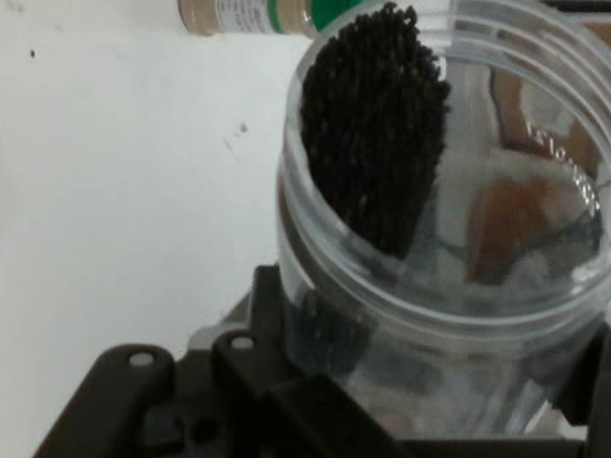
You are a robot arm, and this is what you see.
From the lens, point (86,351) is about forty-one centimetres away.
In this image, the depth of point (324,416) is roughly eleven centimetres.
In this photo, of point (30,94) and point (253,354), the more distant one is point (30,94).
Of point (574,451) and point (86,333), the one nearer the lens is point (574,451).
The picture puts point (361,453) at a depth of eleven centimetres.
